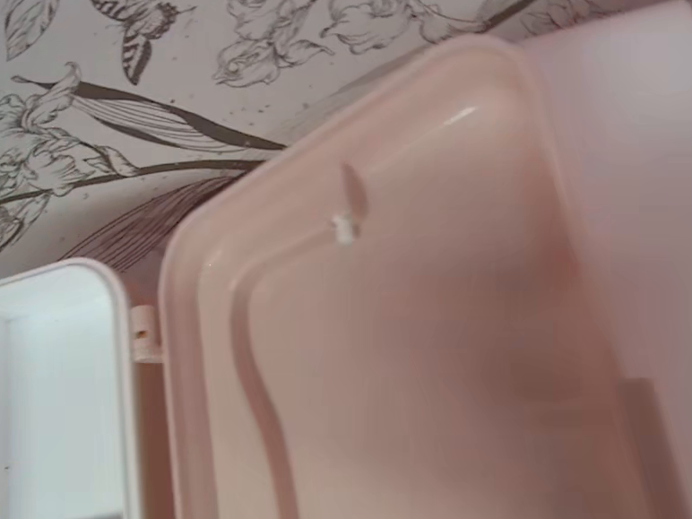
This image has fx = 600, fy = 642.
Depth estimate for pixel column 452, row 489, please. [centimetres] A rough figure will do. Estimated at 17 centimetres.
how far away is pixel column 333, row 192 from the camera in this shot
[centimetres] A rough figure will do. The camera is 21 centimetres from pixel column 333, row 192.
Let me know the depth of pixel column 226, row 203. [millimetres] Depth: 224 millimetres.
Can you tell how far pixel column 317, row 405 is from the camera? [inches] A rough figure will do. 8 inches.
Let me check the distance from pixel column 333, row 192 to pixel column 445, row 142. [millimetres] ~40 millimetres
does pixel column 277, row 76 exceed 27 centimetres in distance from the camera yes
